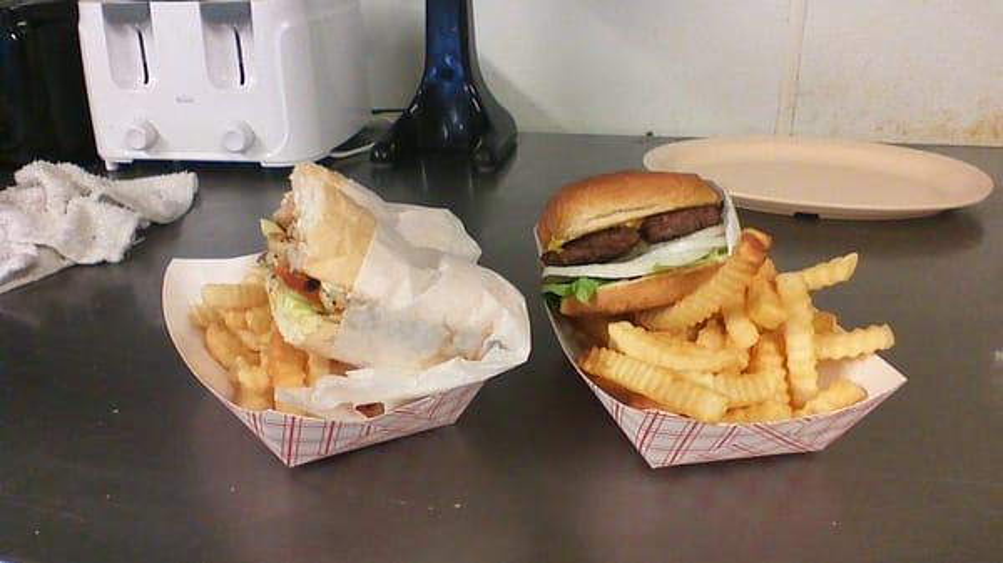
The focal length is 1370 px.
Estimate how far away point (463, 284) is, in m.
0.759
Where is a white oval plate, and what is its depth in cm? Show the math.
Position in the image: (828, 174)
Edges: (644, 157), (988, 191)
Size in the image = sqrt((988 - 644)**2 + (191 - 157)**2) = 346 px
Actual size ~ 30.2 cm
Distance from the camera = focal length * actual size / size in the image = 1370 * 30.2 / 346 = 119.6 cm
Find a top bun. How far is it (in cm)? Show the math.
Position in the image: (617, 202)
Edges: (537, 224), (709, 184)
Size in the image = sqrt((709 - 537)**2 + (224 - 184)**2) = 177 px
Actual size ~ 10.4 cm
Distance from the camera = focal length * actual size / size in the image = 1370 * 10.4 / 177 = 80.5 cm
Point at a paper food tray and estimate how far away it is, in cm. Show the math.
Position in the image: (734, 438)
Edges: (607, 411), (905, 381)
Size in the image = sqrt((905 - 607)**2 + (411 - 381)**2) = 300 px
Actual size ~ 16.1 cm
Distance from the camera = focal length * actual size / size in the image = 1370 * 16.1 / 300 = 73.5 cm
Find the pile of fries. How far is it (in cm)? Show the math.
Position in the image: (736, 343)
Edges: (582, 366), (886, 326)
Size in the image = sqrt((886 - 582)**2 + (366 - 326)**2) = 307 px
Actual size ~ 16.8 cm
Distance from the camera = focal length * actual size / size in the image = 1370 * 16.8 / 307 = 75.0 cm
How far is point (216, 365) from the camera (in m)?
0.820
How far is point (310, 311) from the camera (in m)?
0.752
